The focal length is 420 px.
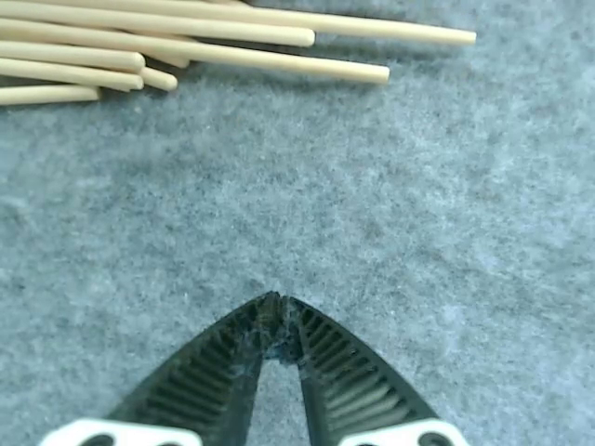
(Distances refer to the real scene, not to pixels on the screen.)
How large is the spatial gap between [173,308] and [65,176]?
0.198 feet

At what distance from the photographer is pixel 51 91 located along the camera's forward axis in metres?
0.15

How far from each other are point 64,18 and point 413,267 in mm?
151

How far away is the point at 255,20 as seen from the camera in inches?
5.83

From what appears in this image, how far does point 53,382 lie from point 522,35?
19.9 centimetres

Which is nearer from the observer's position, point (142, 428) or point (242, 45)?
point (142, 428)

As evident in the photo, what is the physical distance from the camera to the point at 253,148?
146 millimetres

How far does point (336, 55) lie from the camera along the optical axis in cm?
15.1

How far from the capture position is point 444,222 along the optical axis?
140 mm

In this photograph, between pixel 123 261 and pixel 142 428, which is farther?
pixel 123 261

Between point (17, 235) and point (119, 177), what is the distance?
3.9 cm

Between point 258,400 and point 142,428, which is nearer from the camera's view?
point 142,428

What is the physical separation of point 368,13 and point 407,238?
0.274ft

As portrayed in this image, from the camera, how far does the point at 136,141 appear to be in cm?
14.8

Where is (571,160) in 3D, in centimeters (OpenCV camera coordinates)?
(8.9, -2.1, 14.3)

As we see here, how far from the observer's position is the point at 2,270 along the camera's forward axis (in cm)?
14.1

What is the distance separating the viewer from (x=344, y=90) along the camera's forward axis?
0.15 metres

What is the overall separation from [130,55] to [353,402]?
0.13m

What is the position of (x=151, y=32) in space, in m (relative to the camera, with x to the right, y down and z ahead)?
(-0.056, -0.069, 0.151)

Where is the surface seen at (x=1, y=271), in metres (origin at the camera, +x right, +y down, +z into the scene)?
(-0.103, 0.016, 0.141)

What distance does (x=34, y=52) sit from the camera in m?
0.15
